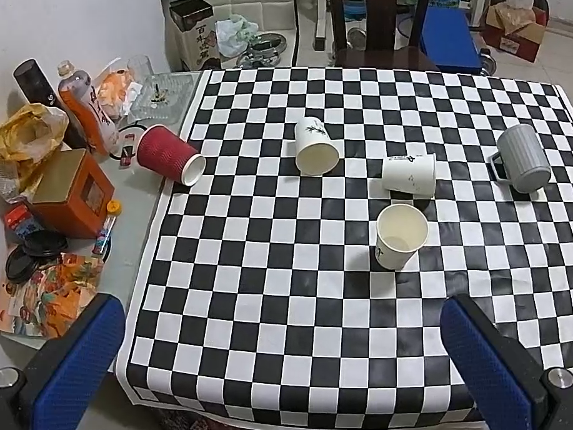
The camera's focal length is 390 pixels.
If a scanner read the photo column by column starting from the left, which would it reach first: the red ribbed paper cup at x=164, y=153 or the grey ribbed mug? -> The red ribbed paper cup
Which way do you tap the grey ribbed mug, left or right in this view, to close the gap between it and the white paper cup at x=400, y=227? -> Left
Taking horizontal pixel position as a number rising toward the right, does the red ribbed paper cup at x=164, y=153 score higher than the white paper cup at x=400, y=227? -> No
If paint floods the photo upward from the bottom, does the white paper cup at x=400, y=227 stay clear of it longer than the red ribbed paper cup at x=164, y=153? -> No
